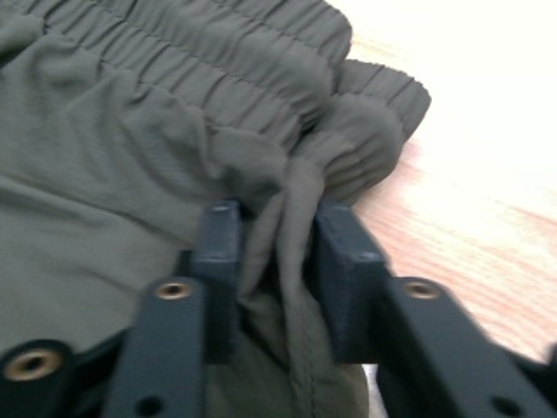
Work out how far the point at <94, 23> is from the camera's viewpoint. Give it in centimetres. Format: JSON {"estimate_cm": 13.0}
Tell me the distance between the camera and the point at <291, 32>. Give it in centimetres. Format: JSON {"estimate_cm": 10.8}
For the point at <481, 49> and the point at <6, 175>, whose distance to the camera is larger? Format: JSON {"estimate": "point at <481, 49>"}
closest to cam between the point at <169, 168> and the point at <404, 173>? Format: JSON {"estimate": "point at <169, 168>"}
Tell me the distance from the viewpoint to the point at <389, 87>. Give it in centimetres. Format: JSON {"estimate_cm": 11.0}
